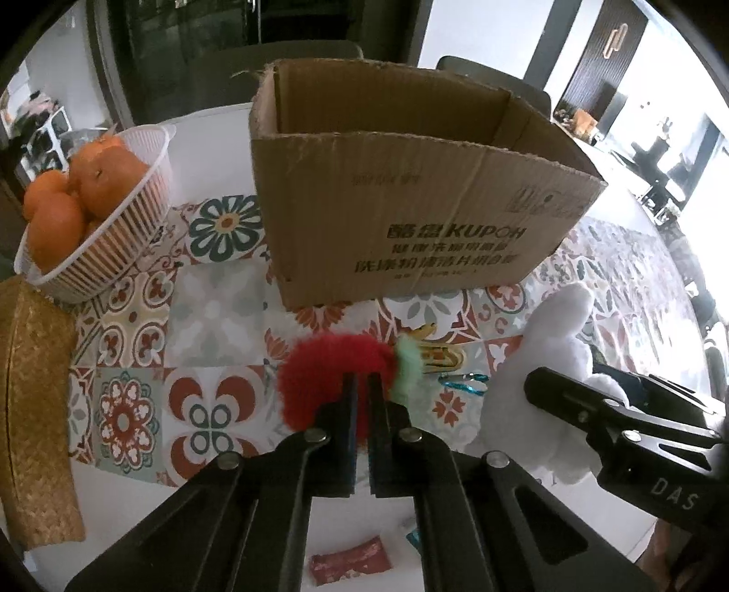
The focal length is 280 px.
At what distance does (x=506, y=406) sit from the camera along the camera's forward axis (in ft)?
0.418

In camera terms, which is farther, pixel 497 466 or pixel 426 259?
pixel 426 259

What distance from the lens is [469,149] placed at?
105mm

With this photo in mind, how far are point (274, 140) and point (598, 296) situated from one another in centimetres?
40.8

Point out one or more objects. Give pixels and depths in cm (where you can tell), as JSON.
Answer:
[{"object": "woven mat", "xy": [36, 410]}, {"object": "red packet", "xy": [351, 558]}, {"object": "fluffy red plush toy", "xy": [328, 369], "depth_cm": 14.5}, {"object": "teal clip", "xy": [460, 380], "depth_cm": 21.6}, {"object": "open cardboard box", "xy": [410, 205], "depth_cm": 13.5}, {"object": "yellow strap", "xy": [439, 357], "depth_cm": 20.2}]

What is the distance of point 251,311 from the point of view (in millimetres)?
222

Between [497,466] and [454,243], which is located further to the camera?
[454,243]

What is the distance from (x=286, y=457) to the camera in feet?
0.227

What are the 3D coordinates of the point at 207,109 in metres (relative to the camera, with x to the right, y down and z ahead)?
(-0.304, -0.395, 0.382)

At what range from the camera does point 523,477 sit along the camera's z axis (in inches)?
2.16

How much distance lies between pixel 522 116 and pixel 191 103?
569mm

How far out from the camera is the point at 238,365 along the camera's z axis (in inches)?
7.93

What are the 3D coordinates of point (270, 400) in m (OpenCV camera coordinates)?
(-0.067, 0.068, 0.193)

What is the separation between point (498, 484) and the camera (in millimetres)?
54

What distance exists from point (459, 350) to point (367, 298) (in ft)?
0.278

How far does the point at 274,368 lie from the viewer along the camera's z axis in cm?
20.4

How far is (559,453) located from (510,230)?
143mm
